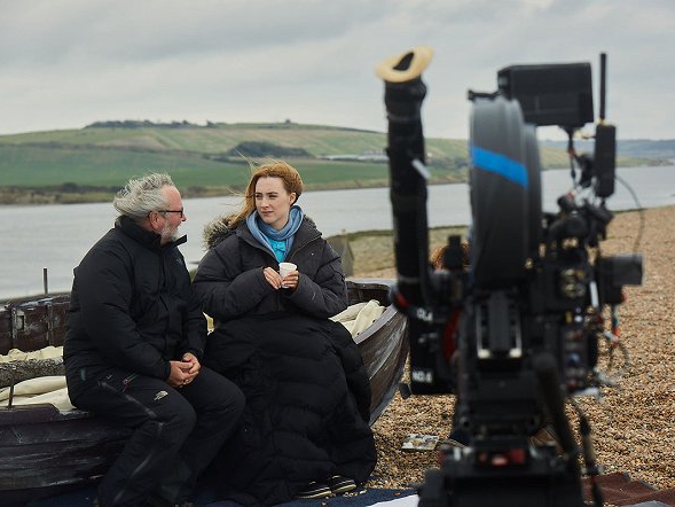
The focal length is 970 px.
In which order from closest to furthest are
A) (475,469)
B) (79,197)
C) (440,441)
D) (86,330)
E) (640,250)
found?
(475,469) → (86,330) → (440,441) → (640,250) → (79,197)

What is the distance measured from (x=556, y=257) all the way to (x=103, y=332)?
229 cm

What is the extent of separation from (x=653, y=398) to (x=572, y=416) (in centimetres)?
81

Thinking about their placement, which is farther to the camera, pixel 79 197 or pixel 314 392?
pixel 79 197

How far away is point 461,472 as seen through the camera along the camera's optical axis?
115 inches

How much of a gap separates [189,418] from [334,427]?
886mm

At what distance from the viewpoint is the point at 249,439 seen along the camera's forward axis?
4923mm

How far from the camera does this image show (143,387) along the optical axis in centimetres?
458

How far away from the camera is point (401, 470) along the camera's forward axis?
548cm

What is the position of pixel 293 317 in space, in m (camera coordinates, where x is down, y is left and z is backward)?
(0.33, 0.23, -5.09)

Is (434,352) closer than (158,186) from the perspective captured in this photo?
Yes

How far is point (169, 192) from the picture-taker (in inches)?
188

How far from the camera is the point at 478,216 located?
2784 mm

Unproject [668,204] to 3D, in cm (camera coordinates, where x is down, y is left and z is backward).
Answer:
(-195, -1324, -3872)

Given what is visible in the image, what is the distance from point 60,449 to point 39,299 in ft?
7.90

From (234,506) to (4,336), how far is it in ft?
8.17

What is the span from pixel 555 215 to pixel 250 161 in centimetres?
258

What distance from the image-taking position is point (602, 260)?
3062mm

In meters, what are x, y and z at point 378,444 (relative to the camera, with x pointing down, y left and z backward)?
(1.19, -0.26, -6.07)

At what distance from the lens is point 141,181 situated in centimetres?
478

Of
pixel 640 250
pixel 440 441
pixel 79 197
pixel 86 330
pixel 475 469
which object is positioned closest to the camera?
pixel 475 469

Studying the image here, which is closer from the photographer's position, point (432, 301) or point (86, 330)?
point (432, 301)

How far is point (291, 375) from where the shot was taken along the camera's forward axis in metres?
5.00
